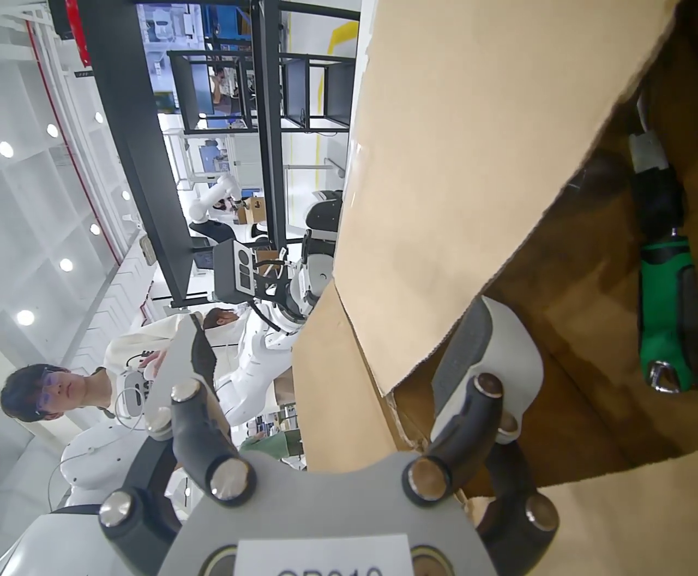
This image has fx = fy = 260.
**Question:** Tell me the depth offset from the spot at (x=484, y=323) to the spot at (x=127, y=100). In inches, please. Answer in a sentence.
**Answer:** I'd say 17.3 in.

**Question:** Tell me the depth offset from the spot at (x=521, y=473) to the spot at (x=617, y=343). In inches, please. Answer in a sentence.
**Answer:** I'd say 3.8 in.

**Question:** Tell me the depth offset from the spot at (x=170, y=378) to the spot at (x=578, y=376). In inches, please. Answer in a sentence.
**Answer:** I'd say 4.2 in.

**Question:** Quick one: depth of the spot at (x=304, y=293), in inches? Answer in a sentence.
**Answer:** That's 12.3 in.

**Question:** I'm wondering how far the spot at (x=127, y=100) is from the spot at (x=521, y=473). In inches, please. Answer in a sentence.
**Answer:** The distance is about 32.0 in.

